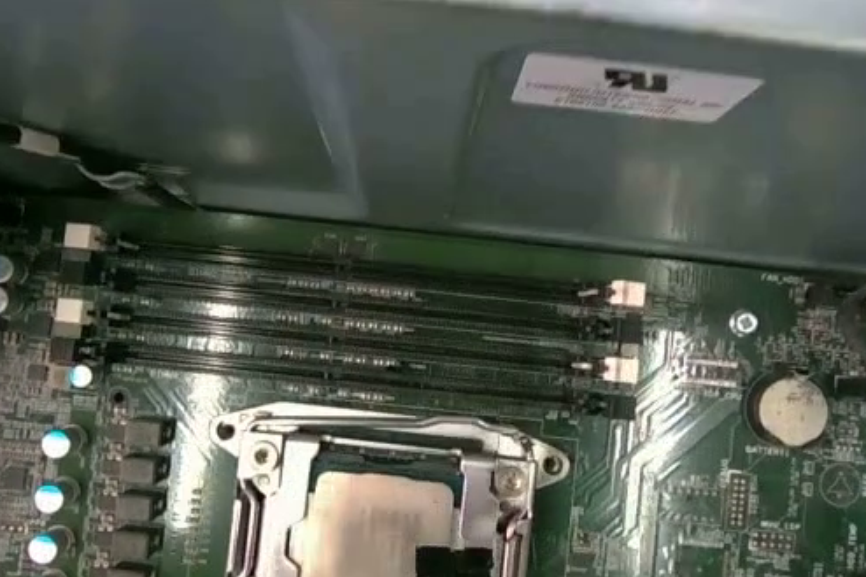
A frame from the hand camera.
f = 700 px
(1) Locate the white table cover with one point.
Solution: I don't see the white table cover anywhere in the frame.
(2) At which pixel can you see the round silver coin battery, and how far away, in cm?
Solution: column 784, row 402, 19.6 centimeters
